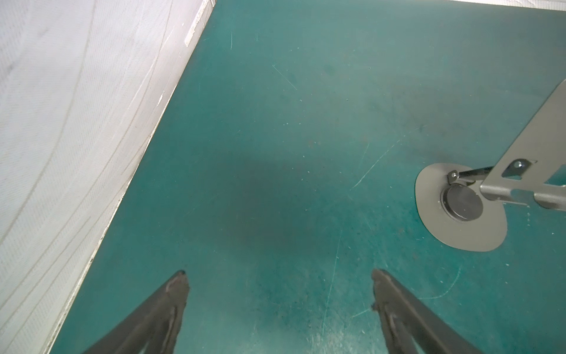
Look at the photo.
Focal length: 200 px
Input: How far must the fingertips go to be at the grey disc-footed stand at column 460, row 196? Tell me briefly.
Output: Roughly 21.2 centimetres.
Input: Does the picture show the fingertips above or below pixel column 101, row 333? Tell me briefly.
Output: The fingertips appear above pixel column 101, row 333 in the picture.
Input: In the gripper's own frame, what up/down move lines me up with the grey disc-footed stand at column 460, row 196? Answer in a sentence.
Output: Shift 2.1 centimetres down.
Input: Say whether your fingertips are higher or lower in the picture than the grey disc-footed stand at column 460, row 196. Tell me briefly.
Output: In the picture, the fingertips appear lower than the grey disc-footed stand at column 460, row 196.
